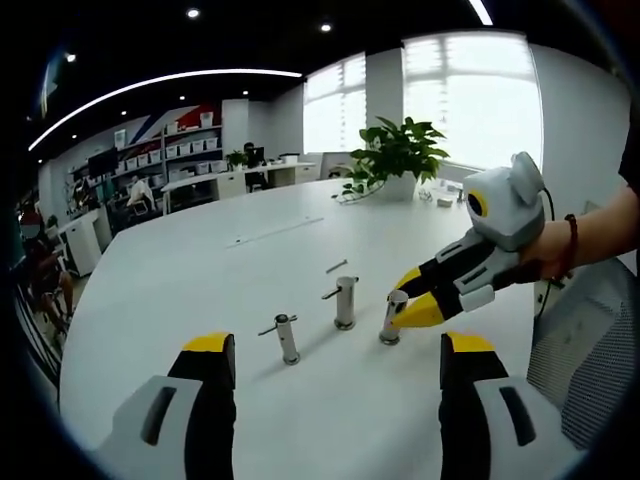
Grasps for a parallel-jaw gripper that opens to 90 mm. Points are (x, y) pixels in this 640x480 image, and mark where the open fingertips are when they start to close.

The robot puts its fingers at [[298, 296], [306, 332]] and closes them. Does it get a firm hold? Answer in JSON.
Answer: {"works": false, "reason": "misses"}

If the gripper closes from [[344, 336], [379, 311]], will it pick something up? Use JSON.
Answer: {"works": false, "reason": "misses"}

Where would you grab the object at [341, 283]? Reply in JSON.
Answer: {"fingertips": [[311, 307], [366, 302]]}

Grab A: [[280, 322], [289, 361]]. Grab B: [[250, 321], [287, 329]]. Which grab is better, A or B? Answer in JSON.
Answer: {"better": "A", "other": "finger_hits_object"}

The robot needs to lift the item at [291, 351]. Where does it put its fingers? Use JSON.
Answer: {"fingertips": [[259, 344], [311, 335]]}

